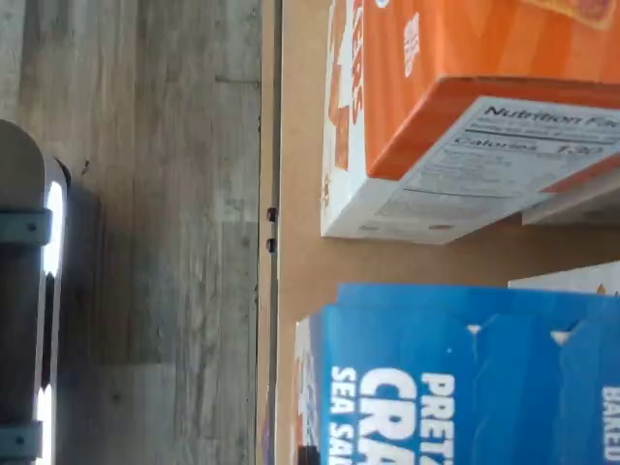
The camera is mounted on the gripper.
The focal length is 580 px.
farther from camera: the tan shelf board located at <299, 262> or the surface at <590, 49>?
The tan shelf board located at <299, 262>.
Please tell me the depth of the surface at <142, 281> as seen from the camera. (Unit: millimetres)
1018 millimeters.
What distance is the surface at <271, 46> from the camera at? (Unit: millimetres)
1051 millimeters.
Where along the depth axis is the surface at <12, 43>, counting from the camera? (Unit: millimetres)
1056 millimeters.
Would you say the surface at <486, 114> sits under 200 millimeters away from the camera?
Yes.
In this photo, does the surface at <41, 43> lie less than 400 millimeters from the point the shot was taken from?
No.
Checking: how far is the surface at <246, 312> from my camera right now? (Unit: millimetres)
1031 millimeters.
